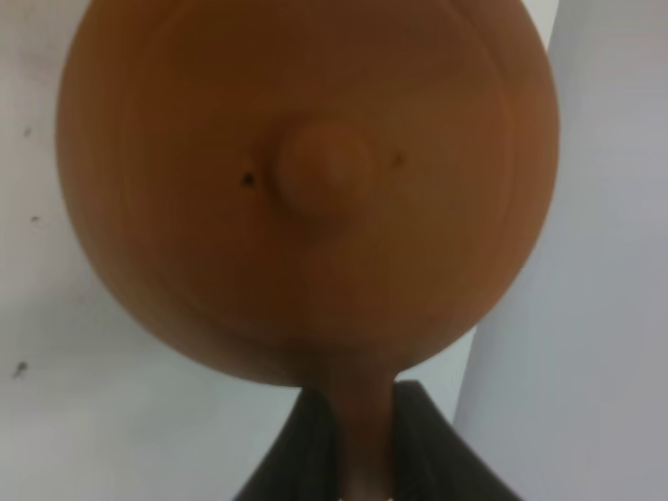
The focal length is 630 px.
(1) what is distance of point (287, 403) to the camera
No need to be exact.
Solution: ~9 inches
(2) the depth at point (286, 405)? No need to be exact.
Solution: ~9 inches
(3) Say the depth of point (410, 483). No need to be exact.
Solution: ~4 inches
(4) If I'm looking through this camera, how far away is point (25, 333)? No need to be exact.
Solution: ~6 inches
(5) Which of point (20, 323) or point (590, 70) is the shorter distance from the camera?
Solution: point (20, 323)
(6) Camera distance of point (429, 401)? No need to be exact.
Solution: ~4 inches
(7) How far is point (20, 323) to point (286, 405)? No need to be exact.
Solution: ~4 inches
